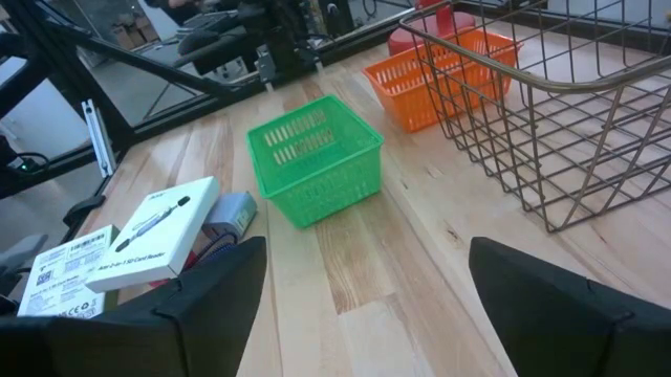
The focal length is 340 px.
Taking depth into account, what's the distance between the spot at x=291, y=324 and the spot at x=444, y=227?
0.136 metres
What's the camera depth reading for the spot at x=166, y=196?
0.345 metres
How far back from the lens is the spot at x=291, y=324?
0.243 metres
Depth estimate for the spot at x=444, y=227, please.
0.268 metres
